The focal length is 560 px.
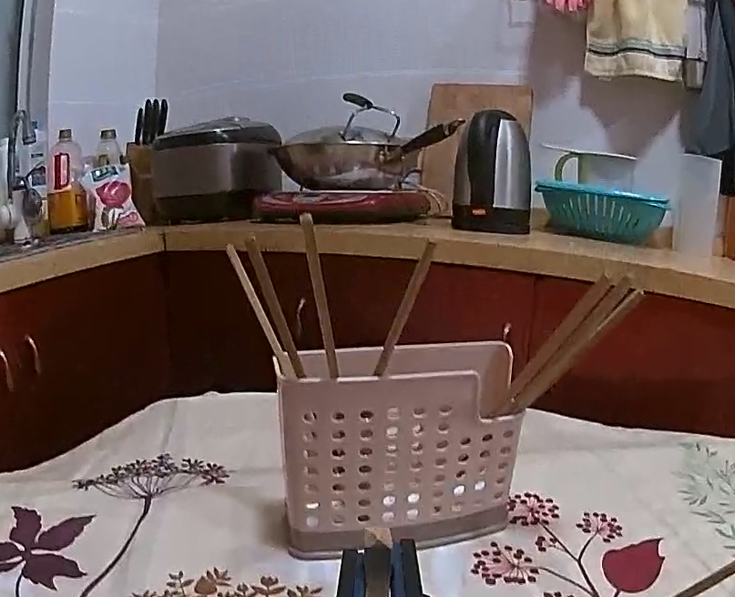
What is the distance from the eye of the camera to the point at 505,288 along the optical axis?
83.0cm

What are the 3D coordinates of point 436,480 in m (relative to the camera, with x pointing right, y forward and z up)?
(0.052, 0.397, -0.135)

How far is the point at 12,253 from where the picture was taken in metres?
0.894

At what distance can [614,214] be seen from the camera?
1.013m

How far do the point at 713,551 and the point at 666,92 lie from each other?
114.2cm

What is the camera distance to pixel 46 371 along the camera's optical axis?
0.821 metres

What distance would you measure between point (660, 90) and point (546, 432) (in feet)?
3.233

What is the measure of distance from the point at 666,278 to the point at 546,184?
0.399 meters

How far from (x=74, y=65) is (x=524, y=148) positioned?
4.217 ft

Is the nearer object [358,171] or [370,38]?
[358,171]

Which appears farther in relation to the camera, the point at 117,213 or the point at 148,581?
the point at 117,213

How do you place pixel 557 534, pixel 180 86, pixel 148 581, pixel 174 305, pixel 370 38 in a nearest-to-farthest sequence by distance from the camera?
pixel 148 581 < pixel 557 534 < pixel 174 305 < pixel 370 38 < pixel 180 86

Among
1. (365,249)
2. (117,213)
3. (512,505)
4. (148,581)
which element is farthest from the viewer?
(117,213)

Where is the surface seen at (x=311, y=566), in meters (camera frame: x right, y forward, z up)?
(-0.043, 0.379, -0.197)

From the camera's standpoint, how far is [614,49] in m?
1.117

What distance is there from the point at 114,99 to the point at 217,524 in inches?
61.49

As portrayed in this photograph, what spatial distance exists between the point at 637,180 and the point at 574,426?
81.9cm

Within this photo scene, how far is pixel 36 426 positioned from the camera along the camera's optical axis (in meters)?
0.791

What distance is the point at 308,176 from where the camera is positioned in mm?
1153

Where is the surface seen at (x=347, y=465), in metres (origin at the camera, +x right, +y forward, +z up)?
(-0.014, 0.376, -0.116)

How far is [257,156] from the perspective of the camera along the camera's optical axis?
1237mm

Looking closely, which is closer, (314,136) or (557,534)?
(557,534)

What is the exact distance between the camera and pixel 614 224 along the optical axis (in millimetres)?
1026
